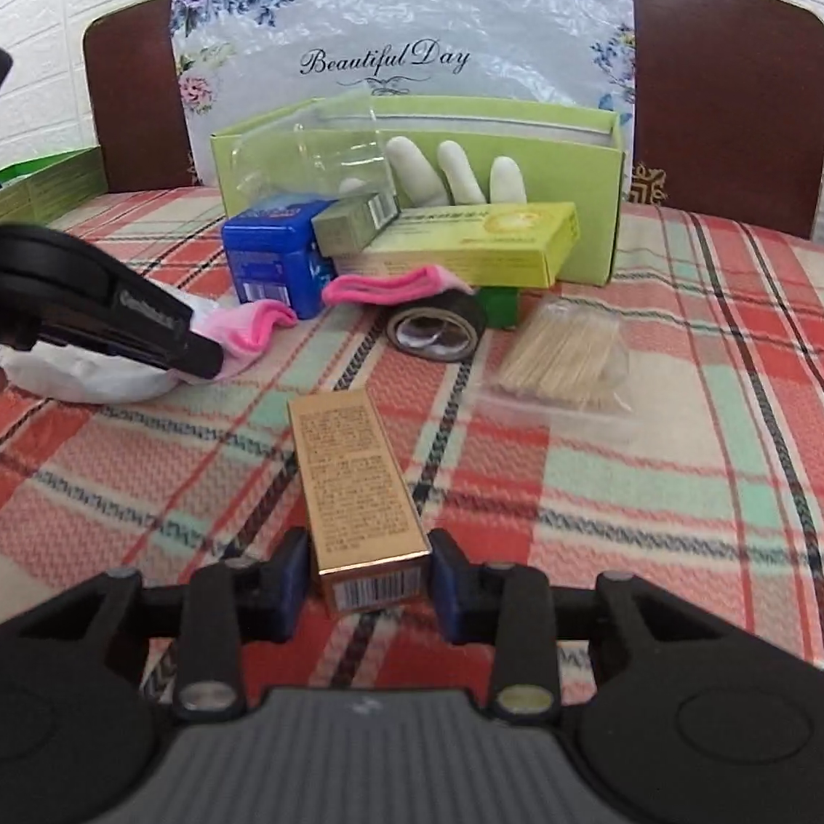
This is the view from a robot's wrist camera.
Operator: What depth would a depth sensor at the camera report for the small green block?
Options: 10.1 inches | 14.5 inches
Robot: 10.1 inches
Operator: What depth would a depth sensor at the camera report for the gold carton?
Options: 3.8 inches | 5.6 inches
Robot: 5.6 inches
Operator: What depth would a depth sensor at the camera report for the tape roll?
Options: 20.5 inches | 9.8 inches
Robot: 9.8 inches
